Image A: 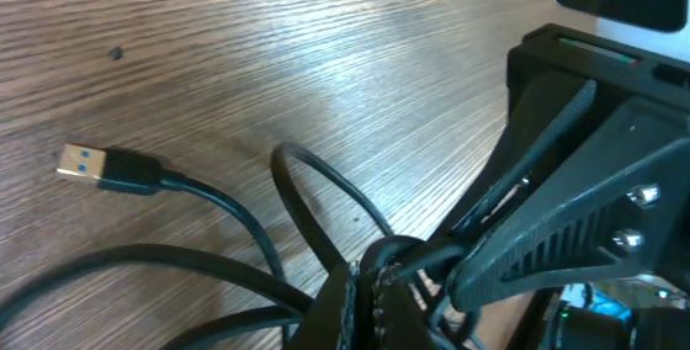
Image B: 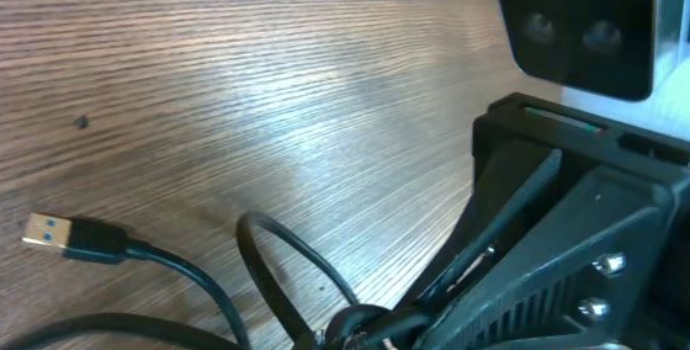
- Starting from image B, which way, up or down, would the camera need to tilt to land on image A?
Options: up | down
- down
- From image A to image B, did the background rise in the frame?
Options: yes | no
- no
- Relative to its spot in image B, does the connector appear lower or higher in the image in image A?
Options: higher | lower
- higher
